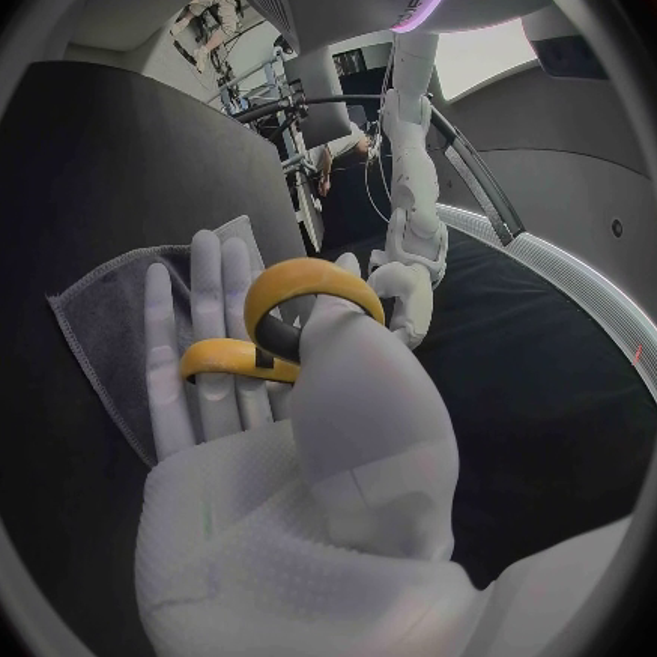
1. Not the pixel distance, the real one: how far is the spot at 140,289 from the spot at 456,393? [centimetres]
roughly 105.4 cm
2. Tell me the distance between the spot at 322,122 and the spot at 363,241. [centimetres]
roughly 146.2 cm
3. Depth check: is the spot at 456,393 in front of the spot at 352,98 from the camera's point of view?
no
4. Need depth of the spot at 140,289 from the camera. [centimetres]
roughly 11.1 cm
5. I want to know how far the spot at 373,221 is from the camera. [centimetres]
roughly 236.8 cm
